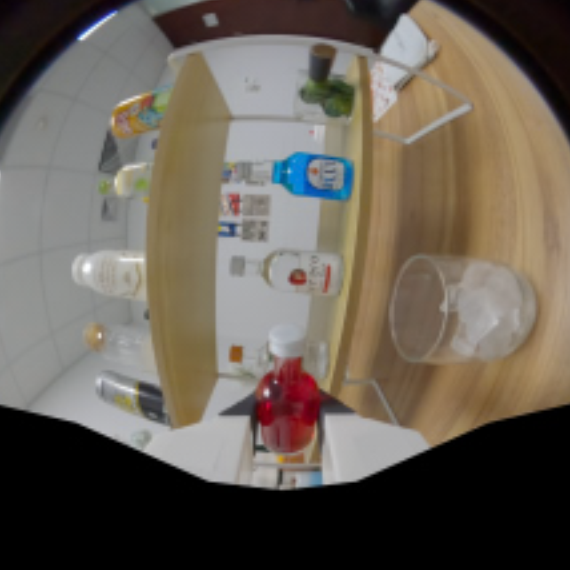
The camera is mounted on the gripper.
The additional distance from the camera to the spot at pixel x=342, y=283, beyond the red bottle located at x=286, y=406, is 10.0 centimeters.
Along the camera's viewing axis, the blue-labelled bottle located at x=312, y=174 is 17.0 centimeters out.
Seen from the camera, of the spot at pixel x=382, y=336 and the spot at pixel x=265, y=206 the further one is the spot at pixel x=265, y=206.
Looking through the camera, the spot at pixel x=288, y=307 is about 210.1 centimeters away.
